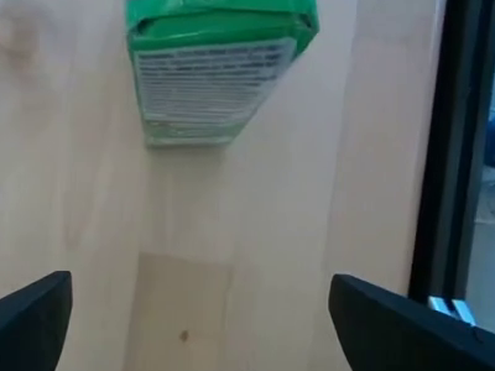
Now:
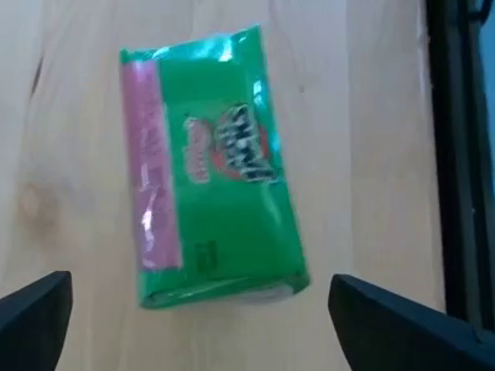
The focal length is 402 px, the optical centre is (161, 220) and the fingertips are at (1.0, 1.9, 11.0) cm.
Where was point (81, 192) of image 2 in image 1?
[62, 21]
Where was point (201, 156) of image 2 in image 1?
out of view
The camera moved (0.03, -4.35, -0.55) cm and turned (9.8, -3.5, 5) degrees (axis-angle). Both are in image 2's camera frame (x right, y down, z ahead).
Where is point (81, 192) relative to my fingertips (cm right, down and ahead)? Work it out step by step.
Match in image 1: (62, 21)
Lens distortion: small
With the camera's turn undone = (62, 21) rotated by (-9.8, 3.5, -5) degrees = (80, 110)
Disparity in y = 110 - 192 = -82 px
Pixels from centre = 110 - 220 = -110 px
Depth = (focal length · move down - pixels from centre · move ahead) / disparity = (402 · (-4.35) - (-110) · (-0.55)) / (-82) = (-1748.7 - 60.5) / (-82) = -1809.2 / (-82) = 22.1 cm
Right of the camera = (x - centre x) · depth / focal length = (81 - 161) · 22.1 / 402 = -4.4 cm
Down from the camera = (y - centre y) · depth / focal length = (192 - 220) · 22.1 / 402 = -1.5 cm
Offset = (right, down, depth) - fingertips = (-4.4, -1.5, 22.1) - (1.0, 1.9, 11.0) = (-5.4, -3.4, 11.1) cm
Would the fingertips close on that exact spot? no
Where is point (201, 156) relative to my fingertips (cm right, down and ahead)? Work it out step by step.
Match in image 1: out of view, so can't triangulate
Estimated depth ≈ 9.6 cm
Right of the camera = (x - centre x) · depth / focal length = (201 - 161) · 9.6 / 402 = 1.0 cm
Down from the camera = (y - centre y) · depth / focal length = (156 - 220) · 9.6 / 402 = -1.5 cm
Offset = (right, down, depth) - fingertips = (1.0, -1.5, 9.6) - (1.0, 1.9, 11.0) = (0.0, -3.4, -1.4) cm
Would the fingertips close on that exact spot? no
